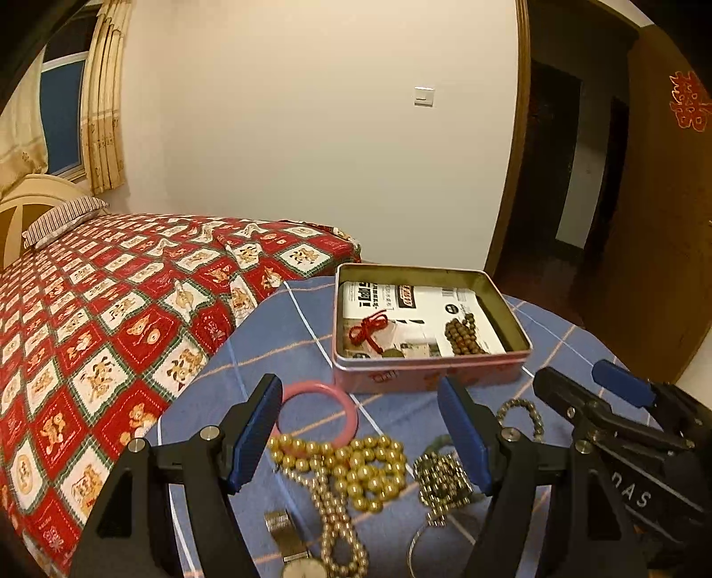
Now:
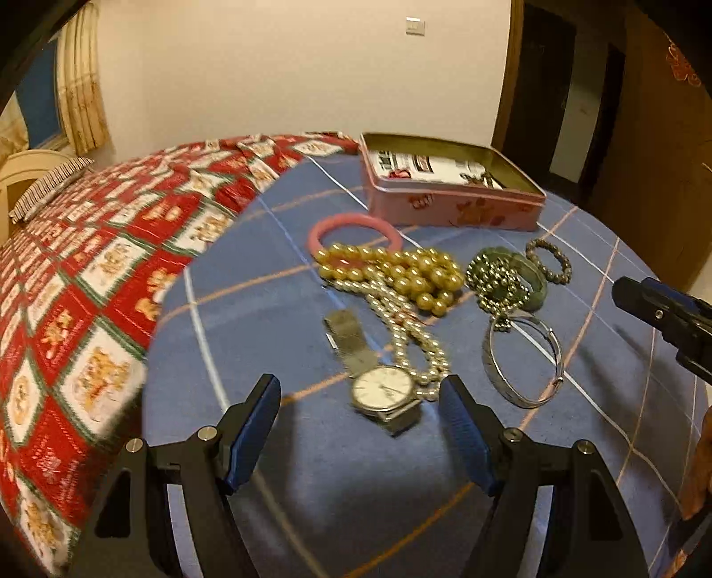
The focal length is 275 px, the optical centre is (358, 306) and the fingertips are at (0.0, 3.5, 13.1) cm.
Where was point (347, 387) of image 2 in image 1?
[281, 566]
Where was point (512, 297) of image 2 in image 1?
[451, 499]
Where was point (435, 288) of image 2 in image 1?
[372, 492]
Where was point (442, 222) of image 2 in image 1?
[408, 389]
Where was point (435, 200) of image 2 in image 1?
[399, 374]
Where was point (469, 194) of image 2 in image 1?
[437, 366]
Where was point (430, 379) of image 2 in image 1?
[349, 572]
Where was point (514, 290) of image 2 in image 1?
[453, 494]
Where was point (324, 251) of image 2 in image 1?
[274, 441]
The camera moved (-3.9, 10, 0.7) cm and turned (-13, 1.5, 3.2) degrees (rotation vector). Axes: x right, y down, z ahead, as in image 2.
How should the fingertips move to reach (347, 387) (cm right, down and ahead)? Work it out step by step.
Match in image 1: (281, 566)
Lens distortion: too large to triangulate
Depth ≈ 13.8 cm
Right of the camera = (x - centre x) * depth / focal length = (347 - 358) * 13.8 / 275 = -0.6 cm
Down from the camera = (y - centre y) * depth / focal length = (387 - 306) * 13.8 / 275 = 4.1 cm
From the fingertips = (right, down, depth) - fingertips = (-0.6, 4.1, 13.8) - (0.0, 3.5, 13.1) = (-0.6, 0.6, 0.7) cm
If I closed now, would that point be between the fingertips? maybe
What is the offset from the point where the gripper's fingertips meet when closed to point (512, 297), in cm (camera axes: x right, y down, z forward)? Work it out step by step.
Match in image 1: (451, 499)
Lens distortion: too large to triangulate
Depth ≈ 17.1 cm
Right of the camera ≈ 10.8 cm
Down from the camera ≈ -0.6 cm
From the fingertips = (right, down, depth) - fingertips = (10.8, -0.6, 17.1) - (0.0, 3.5, 13.1) = (10.8, -4.1, 4.0) cm
If I closed now, would that point be between the fingertips? no
